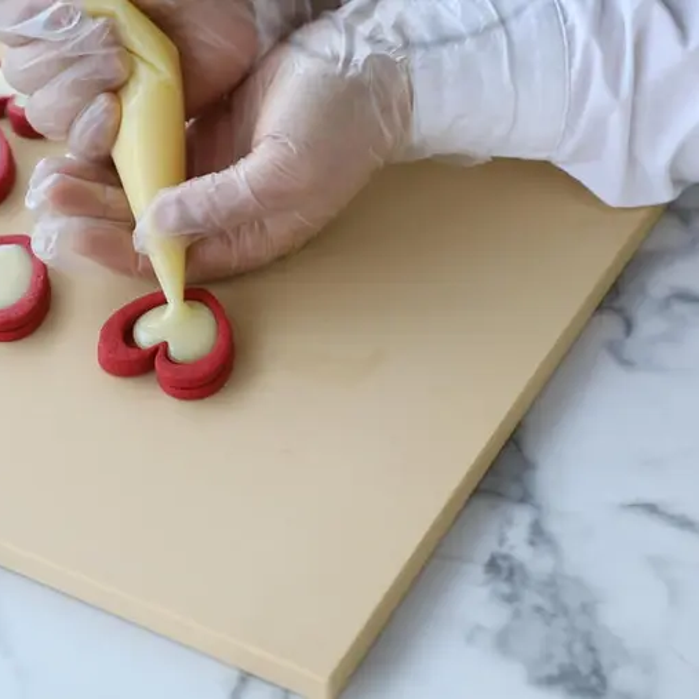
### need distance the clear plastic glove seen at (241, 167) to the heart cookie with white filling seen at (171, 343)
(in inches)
Approx. 2.9 inches.

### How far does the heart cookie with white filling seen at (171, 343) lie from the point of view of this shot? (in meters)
Approx. 0.862 meters.

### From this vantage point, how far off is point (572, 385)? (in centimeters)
Approx. 84.6 centimeters.

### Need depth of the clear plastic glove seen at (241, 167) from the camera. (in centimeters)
Approx. 86.8 centimeters.

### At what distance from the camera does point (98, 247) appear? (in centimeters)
Approx. 88.6 centimeters.

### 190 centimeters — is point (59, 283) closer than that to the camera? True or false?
True.

